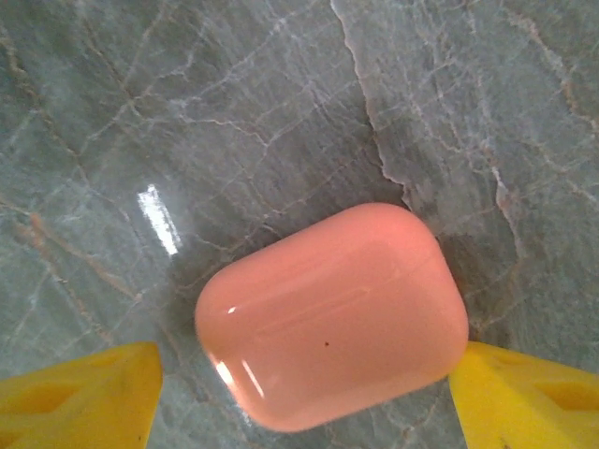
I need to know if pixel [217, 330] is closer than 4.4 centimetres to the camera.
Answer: no
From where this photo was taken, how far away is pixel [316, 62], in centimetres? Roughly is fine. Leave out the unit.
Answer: 9
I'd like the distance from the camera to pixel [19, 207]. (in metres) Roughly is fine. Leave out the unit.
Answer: 0.10
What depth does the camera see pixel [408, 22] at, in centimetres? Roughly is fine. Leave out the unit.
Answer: 8
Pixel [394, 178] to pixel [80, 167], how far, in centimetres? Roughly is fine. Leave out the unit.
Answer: 8
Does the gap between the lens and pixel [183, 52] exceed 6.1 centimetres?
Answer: yes
